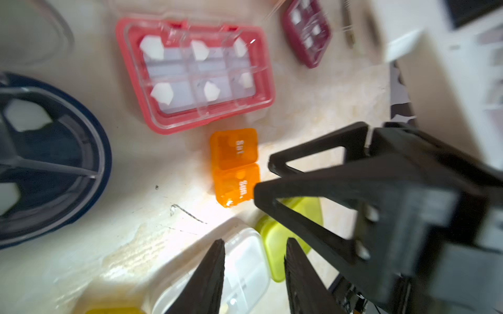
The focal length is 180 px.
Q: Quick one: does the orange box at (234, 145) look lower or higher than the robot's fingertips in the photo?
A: Higher.
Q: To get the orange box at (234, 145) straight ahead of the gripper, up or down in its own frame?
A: Up.
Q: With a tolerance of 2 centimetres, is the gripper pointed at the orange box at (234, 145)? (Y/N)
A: N.
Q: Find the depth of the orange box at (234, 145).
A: Approximately 14 centimetres.
